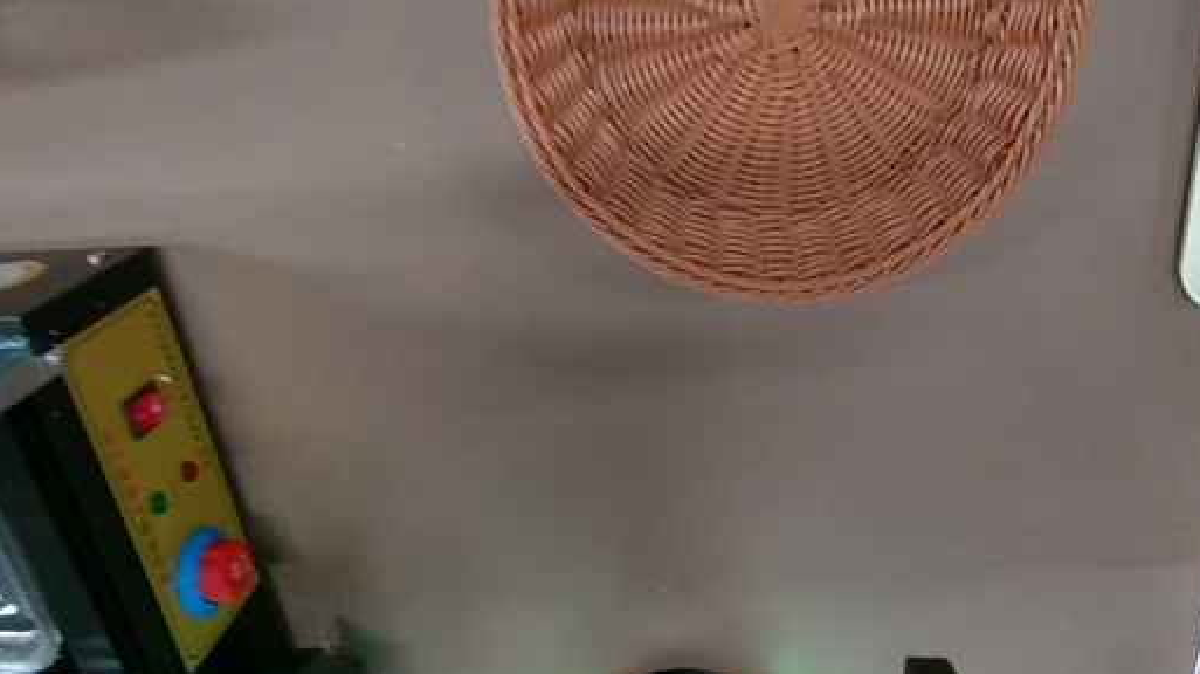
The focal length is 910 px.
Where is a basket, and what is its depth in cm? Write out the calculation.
Location: (794, 26)
Endpoints: (499, 52), (1079, 52)
Size in the image = 1079 − 499 = 580 px
True size ≈ 28.8 cm
Depth = focal length × true size / size in the image = 910 × 28.8 / 580 = 45.2 cm
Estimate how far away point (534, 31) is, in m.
0.461
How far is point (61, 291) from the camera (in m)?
0.490
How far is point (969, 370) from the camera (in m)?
0.588
